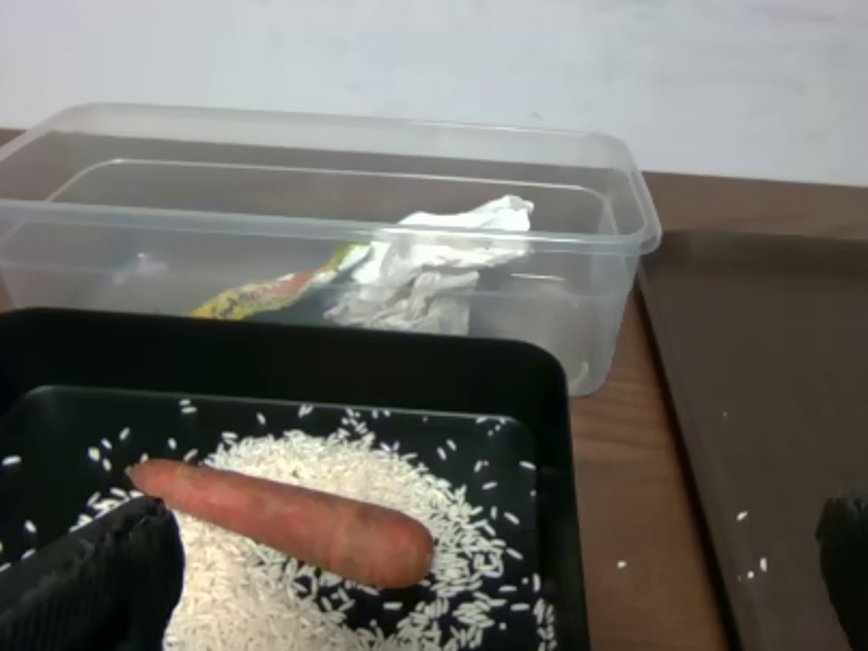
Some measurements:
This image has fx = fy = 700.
The black tray @ 52,378 sits 32.3 centimetres from the gripper's fingertips.
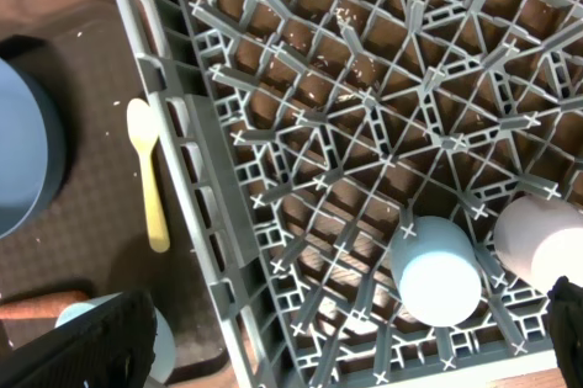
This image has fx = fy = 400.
The yellow spoon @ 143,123 sits 38.4 centimetres from the gripper's fingertips.
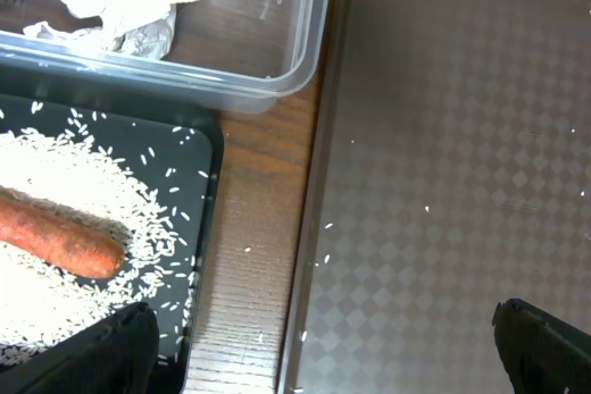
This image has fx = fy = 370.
The black tray @ 0,85 sits 25.3 centimetres from the gripper's fingertips.
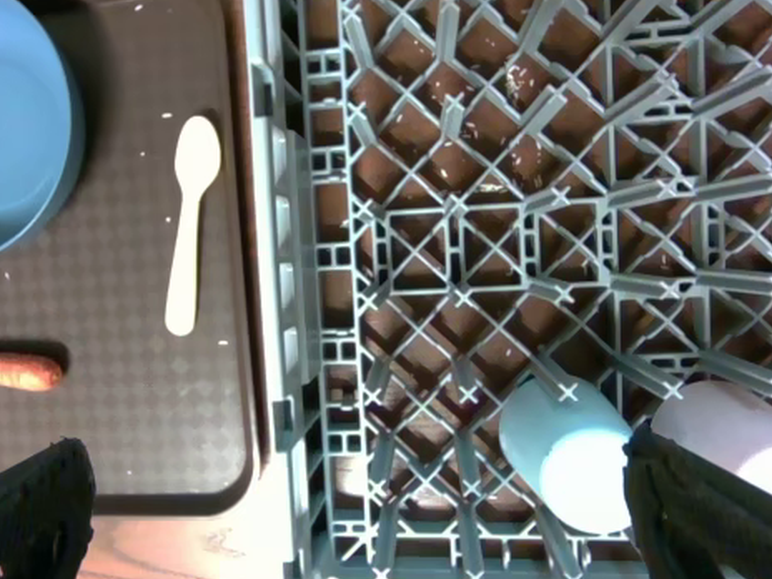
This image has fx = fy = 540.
The small orange carrot sits 40.1 centimetres from the gripper's fingertips.
